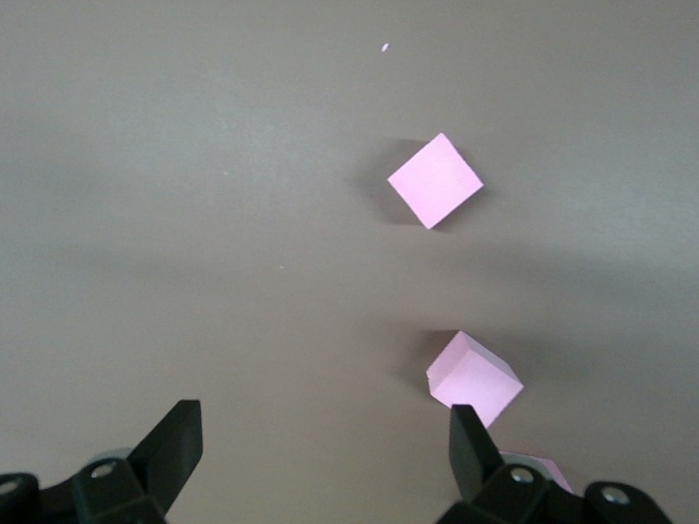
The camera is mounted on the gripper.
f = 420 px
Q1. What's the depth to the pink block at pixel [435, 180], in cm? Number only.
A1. 37

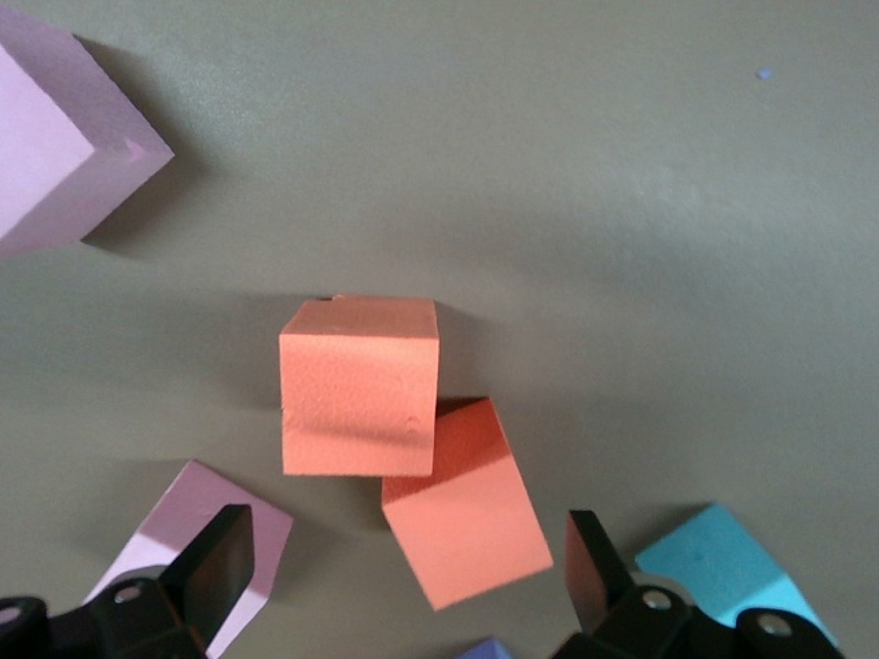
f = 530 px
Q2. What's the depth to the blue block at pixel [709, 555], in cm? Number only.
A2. 29

